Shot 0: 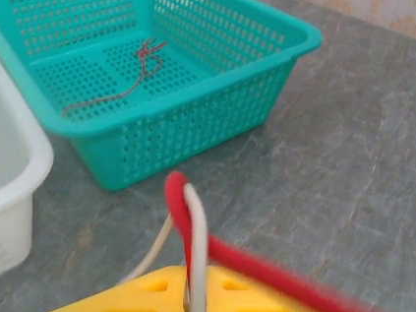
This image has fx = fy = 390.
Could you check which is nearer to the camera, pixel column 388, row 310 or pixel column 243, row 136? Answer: pixel column 388, row 310
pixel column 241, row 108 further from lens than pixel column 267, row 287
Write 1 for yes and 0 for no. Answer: 1
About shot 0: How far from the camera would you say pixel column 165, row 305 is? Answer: around 7.2 centimetres
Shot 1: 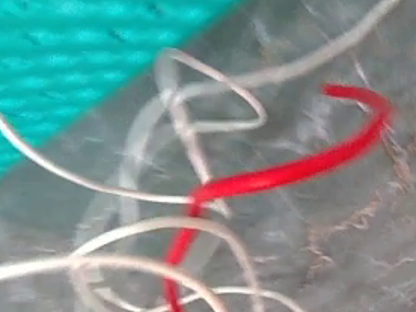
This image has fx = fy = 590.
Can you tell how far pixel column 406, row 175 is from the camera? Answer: around 13.4 centimetres
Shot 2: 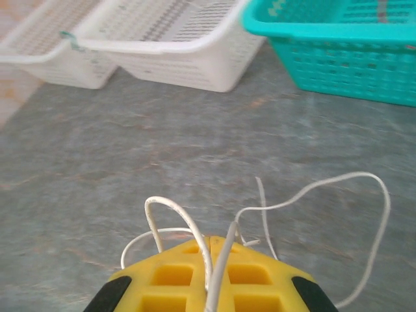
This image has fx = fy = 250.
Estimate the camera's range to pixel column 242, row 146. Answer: around 28.4 centimetres
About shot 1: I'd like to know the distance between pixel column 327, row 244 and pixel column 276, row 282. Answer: around 1.9 centimetres
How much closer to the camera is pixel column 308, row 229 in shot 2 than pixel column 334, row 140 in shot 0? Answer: 19.5 centimetres
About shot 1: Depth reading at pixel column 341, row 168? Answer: around 14.5 centimetres
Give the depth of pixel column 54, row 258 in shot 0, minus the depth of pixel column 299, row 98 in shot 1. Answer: 14.4 centimetres
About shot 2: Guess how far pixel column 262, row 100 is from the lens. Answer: around 31.0 centimetres
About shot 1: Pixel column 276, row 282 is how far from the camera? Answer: around 15.6 centimetres
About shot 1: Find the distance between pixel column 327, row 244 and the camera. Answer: around 14.6 centimetres
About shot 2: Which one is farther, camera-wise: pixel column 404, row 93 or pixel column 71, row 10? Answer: pixel column 71, row 10
